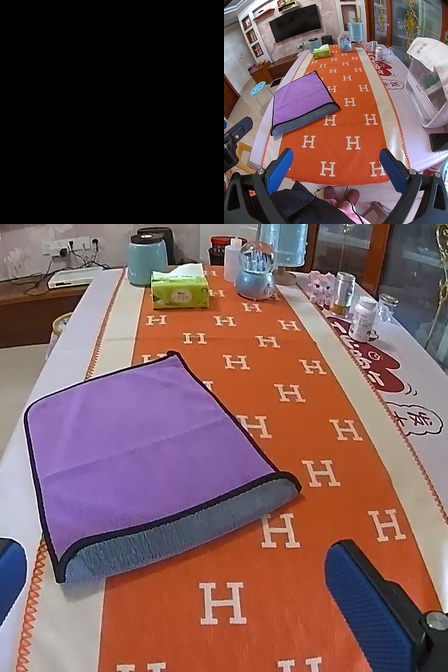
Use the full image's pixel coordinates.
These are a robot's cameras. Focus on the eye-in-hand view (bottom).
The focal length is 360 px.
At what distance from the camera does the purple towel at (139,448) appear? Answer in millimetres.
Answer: approximately 479 mm
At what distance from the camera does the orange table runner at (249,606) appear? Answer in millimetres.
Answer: approximately 326 mm
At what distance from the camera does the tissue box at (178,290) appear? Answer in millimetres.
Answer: approximately 781 mm
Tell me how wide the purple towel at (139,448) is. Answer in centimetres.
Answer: approximately 29.9 cm
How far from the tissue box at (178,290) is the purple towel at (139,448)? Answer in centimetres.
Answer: approximately 47.4 cm
